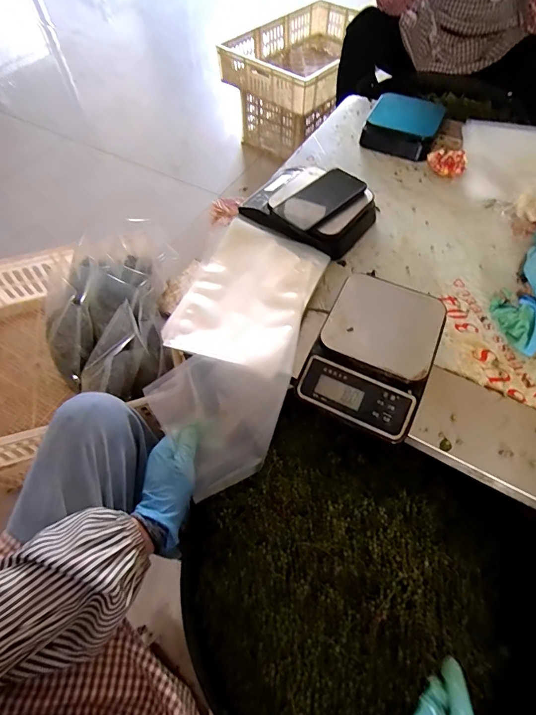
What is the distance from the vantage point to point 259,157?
4.873ft

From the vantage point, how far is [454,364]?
560mm

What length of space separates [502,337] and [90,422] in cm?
57.3

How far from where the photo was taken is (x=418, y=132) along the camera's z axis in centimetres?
78.6

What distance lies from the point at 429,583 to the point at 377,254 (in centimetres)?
48.1

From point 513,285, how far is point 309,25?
5.209 feet

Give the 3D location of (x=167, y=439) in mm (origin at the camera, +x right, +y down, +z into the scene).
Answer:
(-125, 100, 508)

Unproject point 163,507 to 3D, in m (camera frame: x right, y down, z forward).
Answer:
(-0.116, 0.163, 0.454)

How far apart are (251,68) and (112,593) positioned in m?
1.558

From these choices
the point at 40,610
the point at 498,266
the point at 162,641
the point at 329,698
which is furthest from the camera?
the point at 162,641

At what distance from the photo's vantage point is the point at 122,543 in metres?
0.416

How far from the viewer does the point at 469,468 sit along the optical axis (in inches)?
19.60

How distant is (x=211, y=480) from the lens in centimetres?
50.0

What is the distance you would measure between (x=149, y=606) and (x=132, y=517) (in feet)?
1.541

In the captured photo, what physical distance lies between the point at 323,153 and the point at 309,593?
0.800m

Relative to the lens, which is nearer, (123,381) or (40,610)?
(40,610)

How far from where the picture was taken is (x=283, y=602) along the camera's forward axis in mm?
480

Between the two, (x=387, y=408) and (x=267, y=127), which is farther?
(x=267, y=127)

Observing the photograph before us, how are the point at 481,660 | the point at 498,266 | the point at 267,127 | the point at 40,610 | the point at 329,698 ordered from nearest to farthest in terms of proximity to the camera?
the point at 40,610
the point at 329,698
the point at 481,660
the point at 498,266
the point at 267,127

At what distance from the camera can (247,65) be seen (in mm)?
1324

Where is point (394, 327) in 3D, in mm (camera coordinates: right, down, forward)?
(169, -42, 528)

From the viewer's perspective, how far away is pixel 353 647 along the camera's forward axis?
0.456 m

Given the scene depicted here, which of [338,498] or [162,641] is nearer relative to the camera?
[338,498]
